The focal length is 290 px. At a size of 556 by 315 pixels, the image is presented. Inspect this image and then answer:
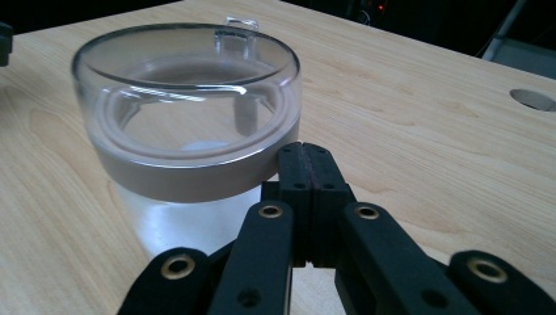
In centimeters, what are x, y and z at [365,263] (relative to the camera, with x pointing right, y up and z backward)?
(1.8, -2.2, -6.0)

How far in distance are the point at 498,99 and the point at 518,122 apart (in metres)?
0.046

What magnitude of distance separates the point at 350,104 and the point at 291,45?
154 millimetres

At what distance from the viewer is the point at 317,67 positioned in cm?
34.6

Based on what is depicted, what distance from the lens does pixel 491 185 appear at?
21.6 centimetres

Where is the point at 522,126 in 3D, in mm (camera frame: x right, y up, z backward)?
(243, 30, -280)

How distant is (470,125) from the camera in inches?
10.84

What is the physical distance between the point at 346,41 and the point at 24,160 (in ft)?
1.298

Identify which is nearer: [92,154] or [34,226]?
[34,226]

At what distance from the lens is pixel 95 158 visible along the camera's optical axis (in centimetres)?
21.0

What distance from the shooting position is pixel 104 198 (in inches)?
7.23

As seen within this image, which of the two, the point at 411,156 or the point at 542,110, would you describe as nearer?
the point at 411,156

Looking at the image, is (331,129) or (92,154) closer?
(92,154)

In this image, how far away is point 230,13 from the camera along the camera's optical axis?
0.479 meters

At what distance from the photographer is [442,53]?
410mm

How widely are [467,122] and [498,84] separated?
0.121m

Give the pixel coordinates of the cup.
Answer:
[190, 112]

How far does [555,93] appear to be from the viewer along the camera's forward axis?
13.22 inches
